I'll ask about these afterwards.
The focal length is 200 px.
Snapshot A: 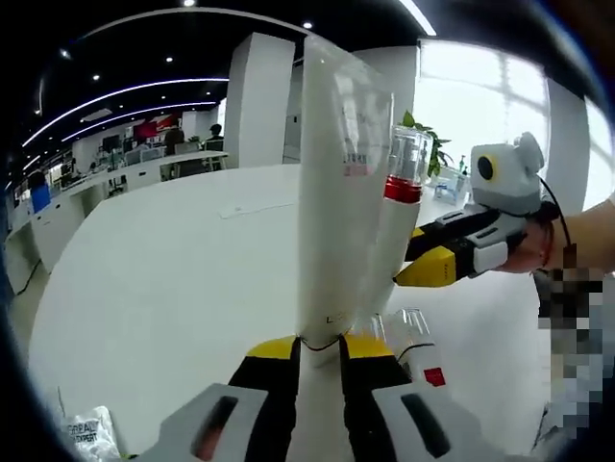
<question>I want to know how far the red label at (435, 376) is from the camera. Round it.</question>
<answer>~10 centimetres</answer>
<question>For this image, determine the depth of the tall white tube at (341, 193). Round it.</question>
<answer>~8 centimetres</answer>
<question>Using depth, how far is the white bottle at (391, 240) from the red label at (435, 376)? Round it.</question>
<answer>~10 centimetres</answer>
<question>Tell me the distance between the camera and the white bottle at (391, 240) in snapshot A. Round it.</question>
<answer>~13 centimetres</answer>
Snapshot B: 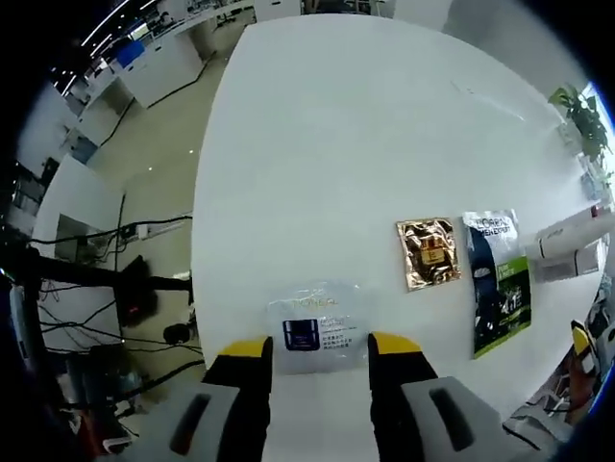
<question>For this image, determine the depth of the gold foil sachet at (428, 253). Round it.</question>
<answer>~17 centimetres</answer>
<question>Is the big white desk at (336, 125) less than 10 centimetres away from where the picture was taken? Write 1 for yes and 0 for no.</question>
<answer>0</answer>
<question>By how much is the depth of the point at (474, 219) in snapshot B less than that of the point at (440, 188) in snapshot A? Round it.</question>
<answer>55 centimetres</answer>
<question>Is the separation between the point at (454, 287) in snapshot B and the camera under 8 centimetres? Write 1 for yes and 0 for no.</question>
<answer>0</answer>
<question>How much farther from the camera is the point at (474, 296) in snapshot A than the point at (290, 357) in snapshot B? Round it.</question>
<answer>10 centimetres</answer>
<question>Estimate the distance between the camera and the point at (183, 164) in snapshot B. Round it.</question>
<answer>~106 centimetres</answer>
